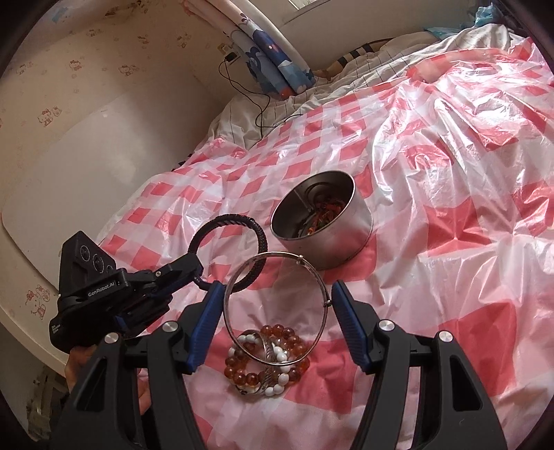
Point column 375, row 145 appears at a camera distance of 27 centimetres.
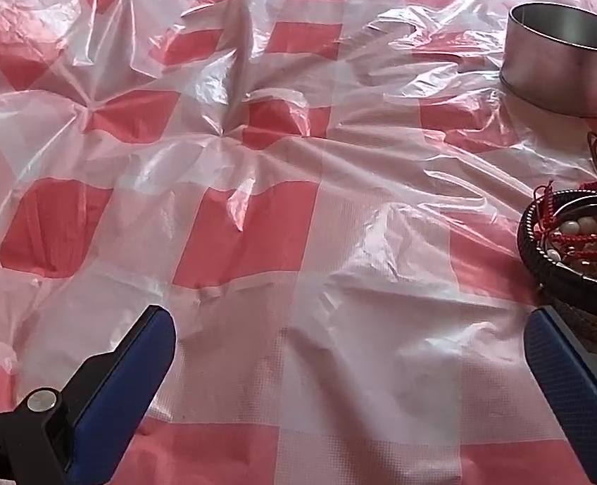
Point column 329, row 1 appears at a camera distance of 36 centimetres.
